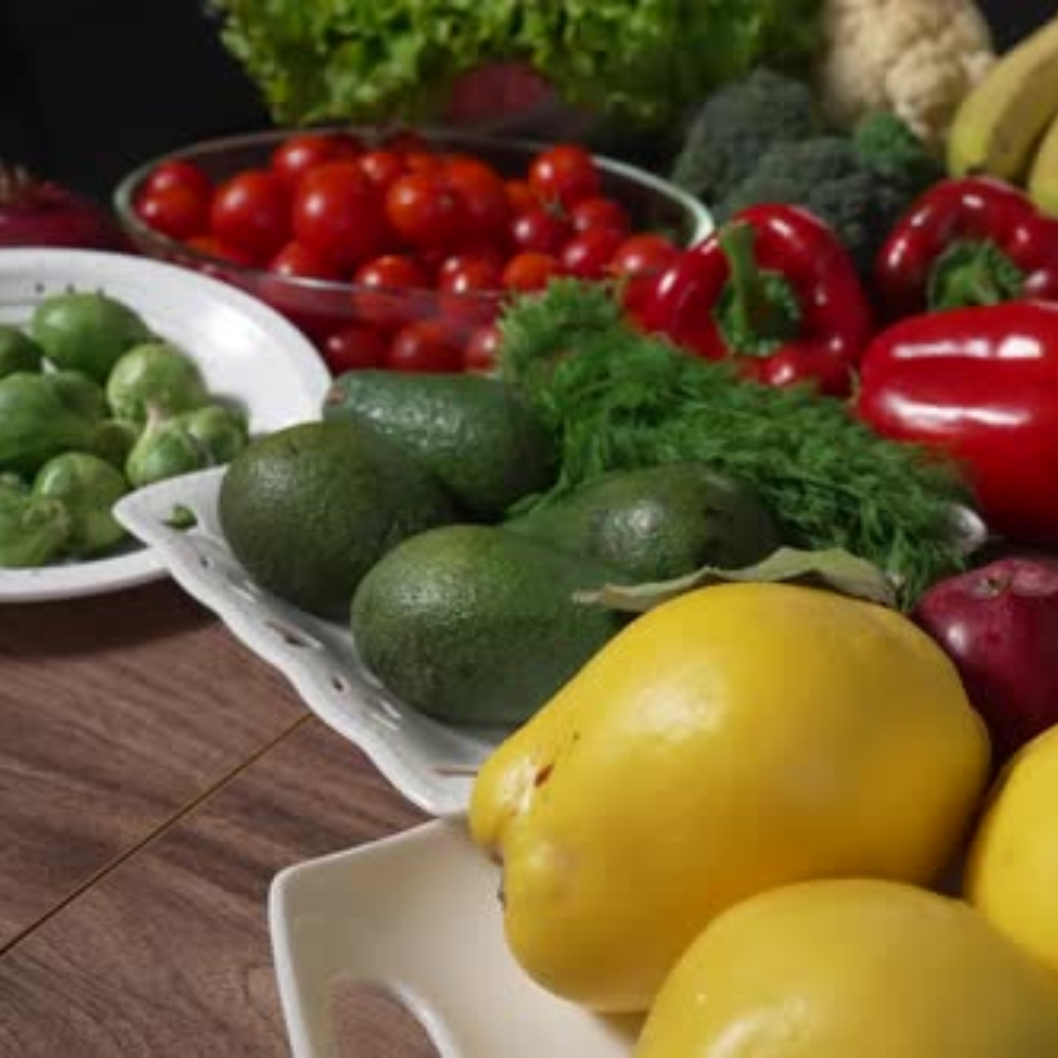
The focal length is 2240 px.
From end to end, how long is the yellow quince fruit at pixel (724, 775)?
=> 9.2cm
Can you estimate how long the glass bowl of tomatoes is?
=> 21.9cm
